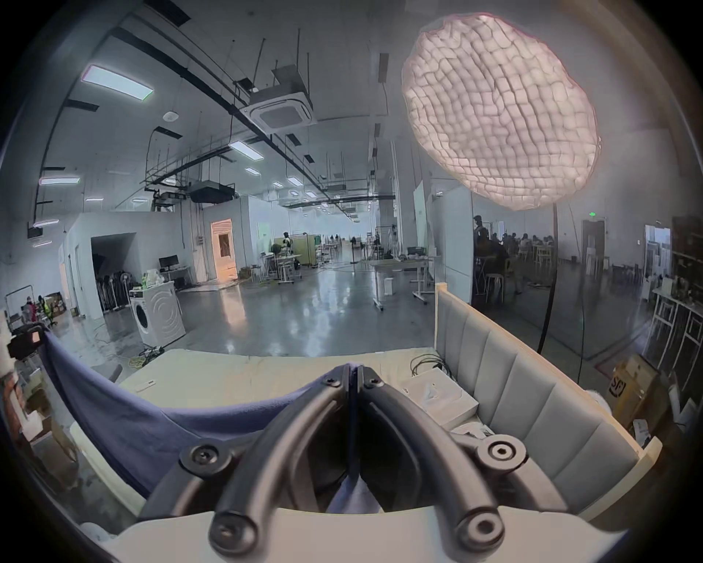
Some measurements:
[request] the spot at column 386, row 161 or the spot at column 271, row 348 nearer to camera
[reply] The spot at column 271, row 348 is the nearer one.
[request] Compared with the spot at column 312, row 192, is the spot at column 387, row 144 farther from the camera? Answer yes or no.
[reply] No
[request] Give the 3D distance separating the spot at column 271, row 348 and the spot at column 409, row 361.
[reply] It comes to 177 centimeters.
[request] Measure how much further back the spot at column 211, row 211 is relative to the spot at column 409, row 361.
[reply] Around 532 centimeters deeper.
[request] need distance the spot at column 386, row 161 to the spot at column 387, row 144
[reply] Best guess: 61 centimeters.
[request] Tell me if the spot at column 450, row 166 is nearer to the camera than 210 centimeters. Answer yes or no.
[reply] Yes
